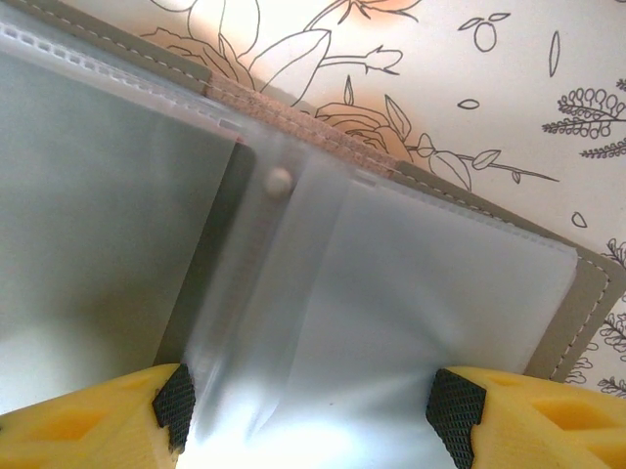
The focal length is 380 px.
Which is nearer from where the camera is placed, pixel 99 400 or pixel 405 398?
pixel 99 400

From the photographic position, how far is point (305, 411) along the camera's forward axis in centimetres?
9.2

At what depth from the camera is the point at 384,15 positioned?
7.8 cm

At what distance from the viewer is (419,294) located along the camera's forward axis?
8.4 centimetres

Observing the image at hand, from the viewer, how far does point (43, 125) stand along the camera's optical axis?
7.0 cm

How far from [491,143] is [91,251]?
0.285 feet

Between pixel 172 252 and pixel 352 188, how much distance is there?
0.129 ft

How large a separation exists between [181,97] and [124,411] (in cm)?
6.0

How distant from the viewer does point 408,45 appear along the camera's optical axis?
0.079m

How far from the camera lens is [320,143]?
0.276 ft

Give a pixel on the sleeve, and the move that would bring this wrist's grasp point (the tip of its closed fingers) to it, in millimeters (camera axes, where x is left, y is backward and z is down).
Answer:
[323, 430], offset (-1, -1, 13)

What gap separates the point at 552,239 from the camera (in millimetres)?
85

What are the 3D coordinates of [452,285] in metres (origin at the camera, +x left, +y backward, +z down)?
(-0.030, -0.084, 0.011)

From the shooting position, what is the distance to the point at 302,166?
0.078 meters

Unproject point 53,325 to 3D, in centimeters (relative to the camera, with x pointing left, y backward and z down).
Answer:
(5.6, -8.0, 2.0)
